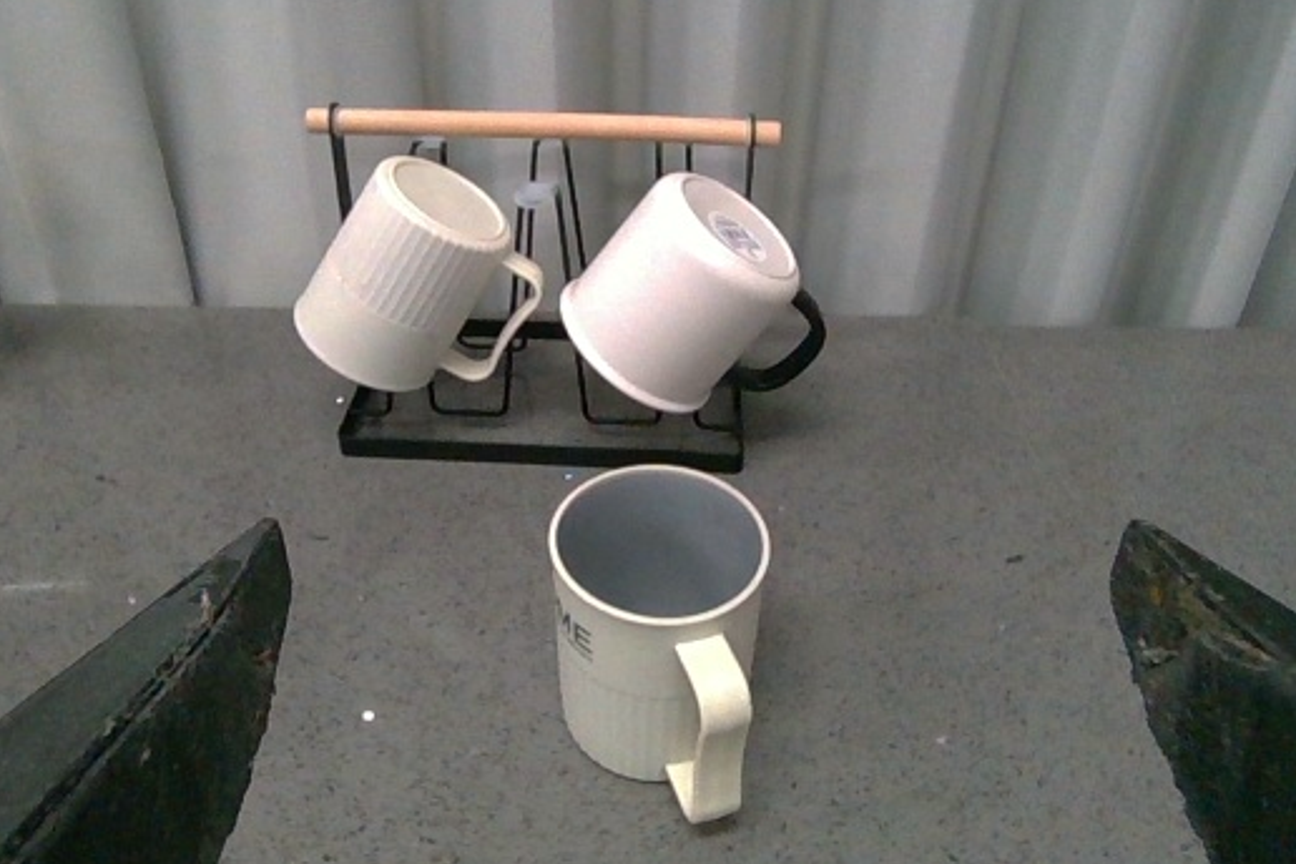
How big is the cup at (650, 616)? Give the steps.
Real size: about 12.1 cm
Edges: (631, 777), (668, 465)
Apparent size = sqrt((668 - 631)^2 + (777 - 465)^2) = 314 px
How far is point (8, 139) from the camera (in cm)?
63.0
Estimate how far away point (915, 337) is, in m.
0.686
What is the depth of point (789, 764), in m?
0.399
